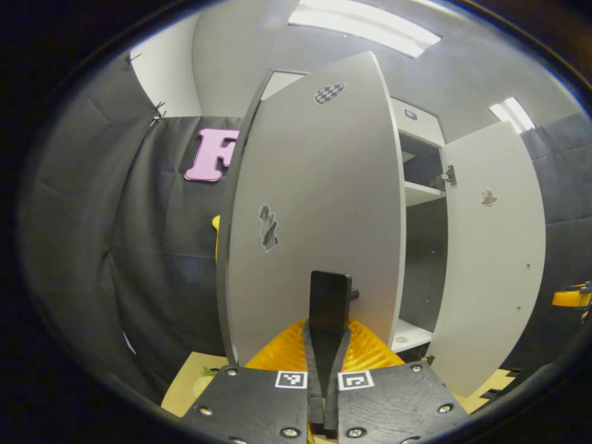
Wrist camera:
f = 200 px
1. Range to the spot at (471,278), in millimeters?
287
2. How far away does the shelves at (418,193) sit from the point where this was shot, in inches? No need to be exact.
17
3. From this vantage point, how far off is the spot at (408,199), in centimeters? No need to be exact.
48
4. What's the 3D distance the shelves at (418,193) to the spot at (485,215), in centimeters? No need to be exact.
19
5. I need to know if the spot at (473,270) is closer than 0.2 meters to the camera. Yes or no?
no
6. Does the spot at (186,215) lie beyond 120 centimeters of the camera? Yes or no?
no
